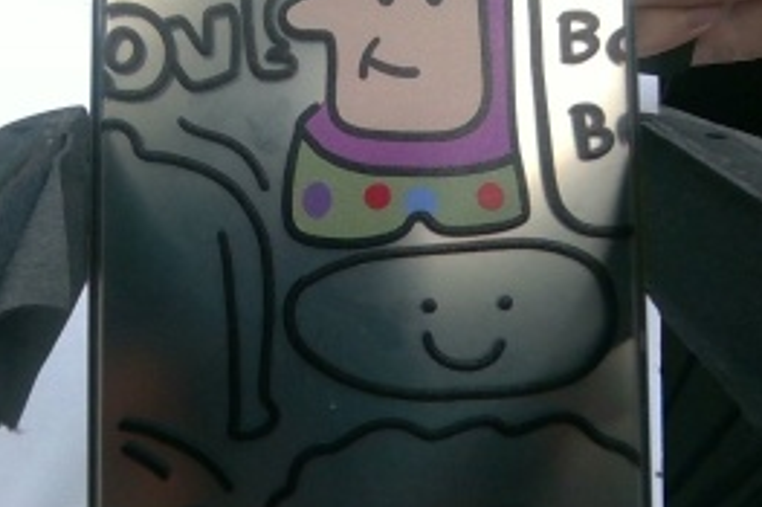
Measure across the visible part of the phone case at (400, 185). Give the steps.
Real size ≈ 7.6 cm
Opposite edges: (97, 185), (630, 185)
Size in the image = 630 − 97 = 533 px
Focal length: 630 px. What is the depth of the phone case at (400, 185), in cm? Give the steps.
Depth = focal length × real size ÷ size in the image = 630 × 7.6 ÷ 533 = 9.0 cm
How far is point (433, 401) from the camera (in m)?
0.088
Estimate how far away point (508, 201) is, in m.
0.089
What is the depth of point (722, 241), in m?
0.078
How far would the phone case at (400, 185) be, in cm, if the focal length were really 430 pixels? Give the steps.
Depth = focal length × real size ÷ size in the image = 430 × 7.6 ÷ 533 = 6.1 cm
